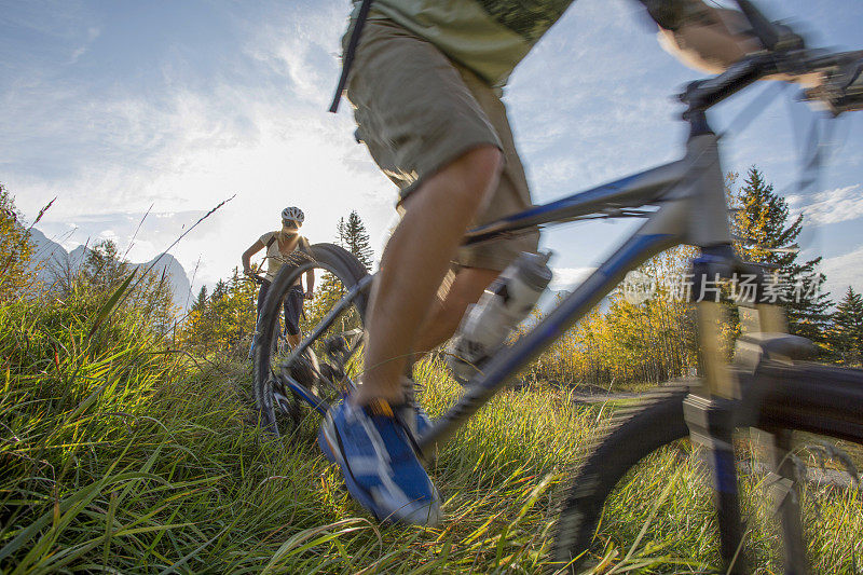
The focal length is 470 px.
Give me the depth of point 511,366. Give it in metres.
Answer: 0.710 m
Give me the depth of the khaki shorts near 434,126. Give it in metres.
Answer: 0.719 m
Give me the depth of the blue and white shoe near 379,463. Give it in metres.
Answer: 0.734 m
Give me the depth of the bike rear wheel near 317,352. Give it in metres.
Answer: 1.275 m
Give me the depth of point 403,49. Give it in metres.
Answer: 0.769 m
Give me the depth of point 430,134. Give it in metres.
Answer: 0.721 m
